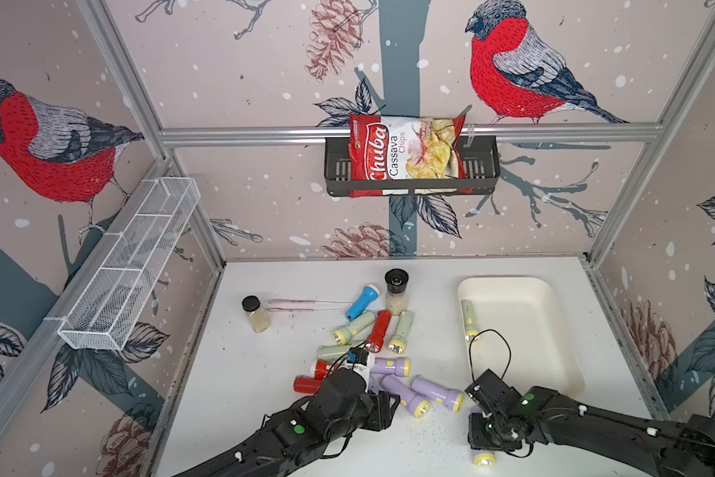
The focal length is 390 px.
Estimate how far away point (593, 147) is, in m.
1.00
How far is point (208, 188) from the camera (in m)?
1.08
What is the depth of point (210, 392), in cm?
96.6
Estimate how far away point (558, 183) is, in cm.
108.6
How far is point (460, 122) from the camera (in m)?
0.88
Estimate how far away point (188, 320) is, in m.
1.14
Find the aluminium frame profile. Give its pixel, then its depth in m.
(478, 135), 0.958 m
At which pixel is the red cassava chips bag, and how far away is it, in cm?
(381, 147), 88.6 cm
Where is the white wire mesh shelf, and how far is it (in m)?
(101, 315), 0.711 m
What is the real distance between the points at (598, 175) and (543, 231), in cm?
21.9
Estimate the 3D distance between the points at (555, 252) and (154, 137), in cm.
118.1
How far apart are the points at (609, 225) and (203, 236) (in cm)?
120.3
